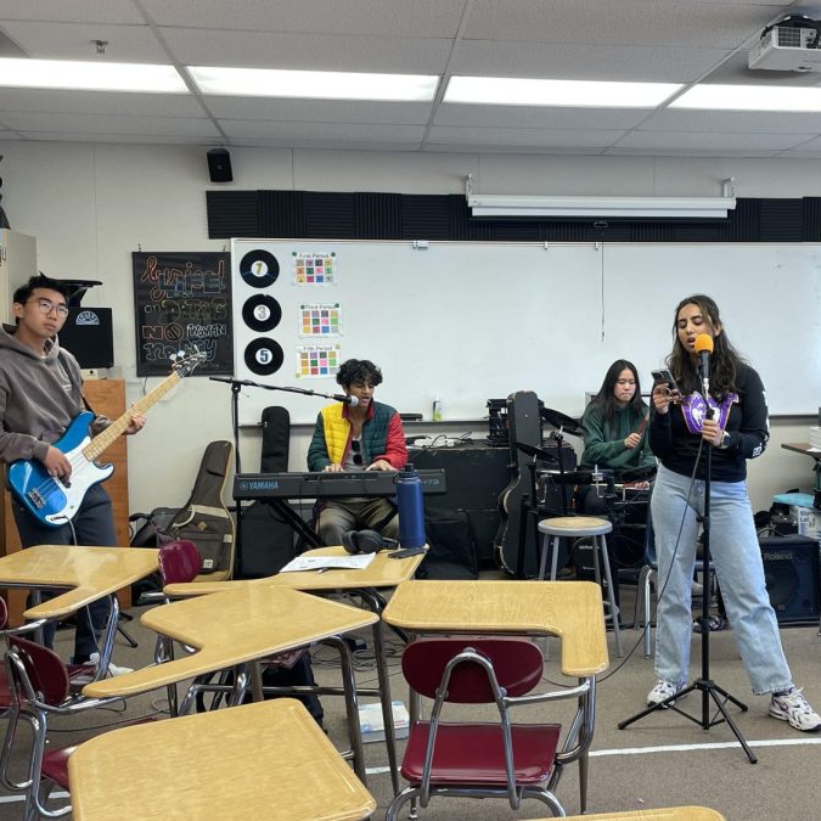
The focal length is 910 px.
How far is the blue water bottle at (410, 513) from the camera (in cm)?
286.5
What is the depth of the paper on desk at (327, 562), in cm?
273.6
